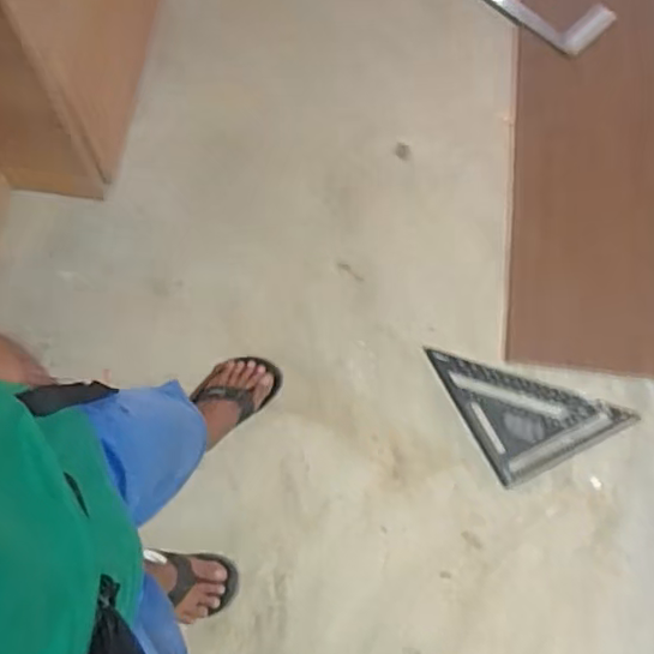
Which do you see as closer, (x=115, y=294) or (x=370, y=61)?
(x=115, y=294)

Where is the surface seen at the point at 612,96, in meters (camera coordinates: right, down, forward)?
(0.651, -0.531, 1.695)

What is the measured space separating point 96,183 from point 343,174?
535 mm

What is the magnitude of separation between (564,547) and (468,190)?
0.738 metres

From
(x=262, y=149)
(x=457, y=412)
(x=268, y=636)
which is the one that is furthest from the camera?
(x=262, y=149)

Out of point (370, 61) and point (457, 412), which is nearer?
point (457, 412)

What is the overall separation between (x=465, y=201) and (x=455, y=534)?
67.9 cm

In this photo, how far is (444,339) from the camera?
1473mm

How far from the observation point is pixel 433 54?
5.650ft

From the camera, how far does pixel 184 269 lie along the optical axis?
1.526m

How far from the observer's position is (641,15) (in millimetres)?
1684

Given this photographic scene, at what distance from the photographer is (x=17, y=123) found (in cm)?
128.1

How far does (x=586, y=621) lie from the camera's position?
136.1 cm

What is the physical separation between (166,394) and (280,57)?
1.093 m

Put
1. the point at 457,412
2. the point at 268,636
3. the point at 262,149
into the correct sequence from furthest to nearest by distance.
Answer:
the point at 262,149 > the point at 457,412 > the point at 268,636

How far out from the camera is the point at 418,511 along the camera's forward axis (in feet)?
4.556

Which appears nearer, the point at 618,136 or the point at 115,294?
the point at 115,294

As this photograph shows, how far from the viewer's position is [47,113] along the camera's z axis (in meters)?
1.246

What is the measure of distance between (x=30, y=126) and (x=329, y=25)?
791 millimetres

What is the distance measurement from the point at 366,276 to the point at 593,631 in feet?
2.579

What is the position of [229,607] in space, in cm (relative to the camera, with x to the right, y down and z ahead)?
(-17.9, 50.7, 131.2)

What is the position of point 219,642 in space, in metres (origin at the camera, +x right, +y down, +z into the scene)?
(-0.196, 0.562, 1.293)

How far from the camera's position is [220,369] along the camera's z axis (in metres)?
1.397
